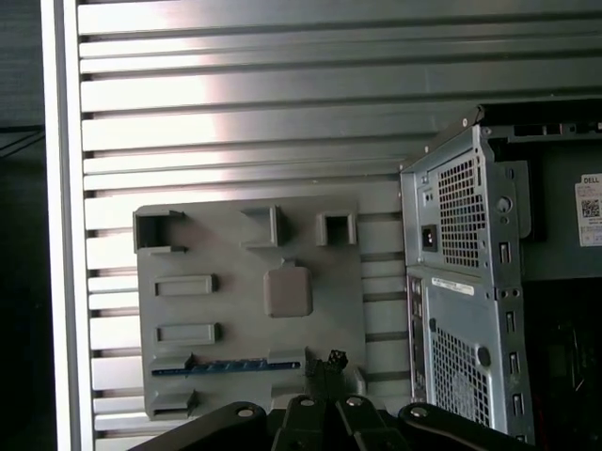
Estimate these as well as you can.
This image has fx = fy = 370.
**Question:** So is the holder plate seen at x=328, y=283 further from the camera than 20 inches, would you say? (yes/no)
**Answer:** No

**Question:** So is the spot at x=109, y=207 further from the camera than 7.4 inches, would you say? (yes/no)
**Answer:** Yes

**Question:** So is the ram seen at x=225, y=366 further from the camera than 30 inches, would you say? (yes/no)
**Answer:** No

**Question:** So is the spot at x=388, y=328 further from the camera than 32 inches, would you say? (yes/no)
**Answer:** No

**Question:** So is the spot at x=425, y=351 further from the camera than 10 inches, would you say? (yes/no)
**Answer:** Yes

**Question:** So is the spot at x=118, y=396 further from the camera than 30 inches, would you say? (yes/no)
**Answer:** No

